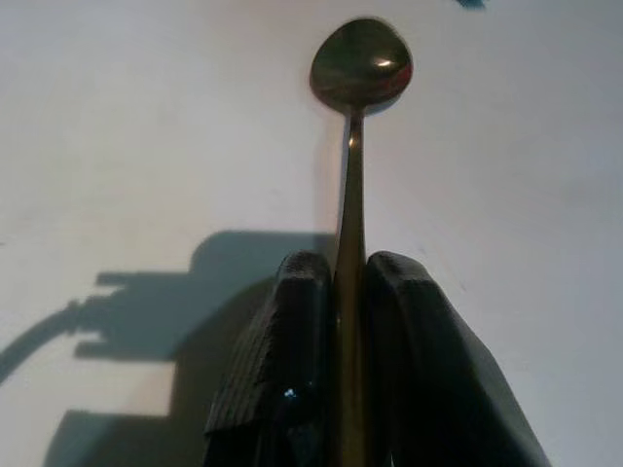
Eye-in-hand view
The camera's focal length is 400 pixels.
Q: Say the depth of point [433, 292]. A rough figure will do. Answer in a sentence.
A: The camera is separated from point [433, 292] by 7 cm.
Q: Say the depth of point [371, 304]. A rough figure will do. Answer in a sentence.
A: The camera is separated from point [371, 304] by 9 cm.
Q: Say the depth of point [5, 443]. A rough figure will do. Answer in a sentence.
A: The camera is separated from point [5, 443] by 9 cm.
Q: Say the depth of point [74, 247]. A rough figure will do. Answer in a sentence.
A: The camera is separated from point [74, 247] by 12 cm.
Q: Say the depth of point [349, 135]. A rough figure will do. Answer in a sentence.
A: The camera is separated from point [349, 135] by 14 cm.
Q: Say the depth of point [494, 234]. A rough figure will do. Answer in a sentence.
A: The camera is separated from point [494, 234] by 13 cm.
